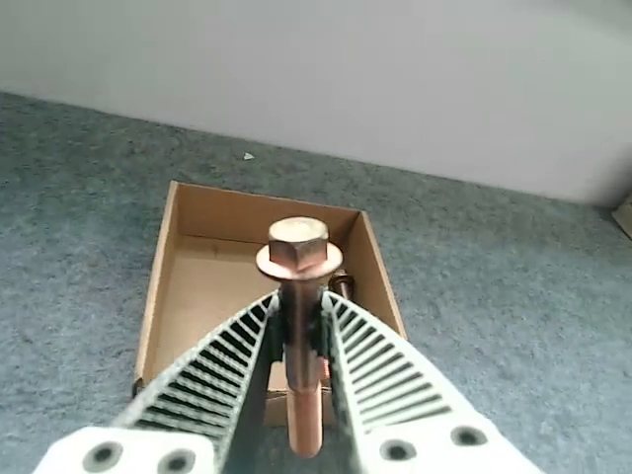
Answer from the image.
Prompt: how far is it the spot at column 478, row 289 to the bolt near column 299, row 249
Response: ~34.6 cm

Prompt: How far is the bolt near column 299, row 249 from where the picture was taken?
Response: The depth is 10.3 cm.

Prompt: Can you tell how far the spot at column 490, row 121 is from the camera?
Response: Its depth is about 49.7 cm.

